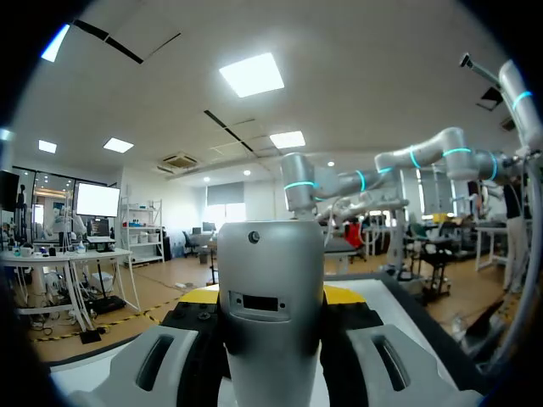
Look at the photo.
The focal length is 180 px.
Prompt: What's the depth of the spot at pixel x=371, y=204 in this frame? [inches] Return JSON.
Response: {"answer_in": 60}

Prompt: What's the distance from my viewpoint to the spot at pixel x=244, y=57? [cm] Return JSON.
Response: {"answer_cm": 131}

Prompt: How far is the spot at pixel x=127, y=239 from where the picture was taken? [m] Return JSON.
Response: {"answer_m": 3.08}

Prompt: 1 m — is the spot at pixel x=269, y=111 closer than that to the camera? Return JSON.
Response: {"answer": false}

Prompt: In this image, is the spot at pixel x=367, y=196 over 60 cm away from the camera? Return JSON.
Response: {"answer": true}

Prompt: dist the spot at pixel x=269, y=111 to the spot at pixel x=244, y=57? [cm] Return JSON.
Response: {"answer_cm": 110}

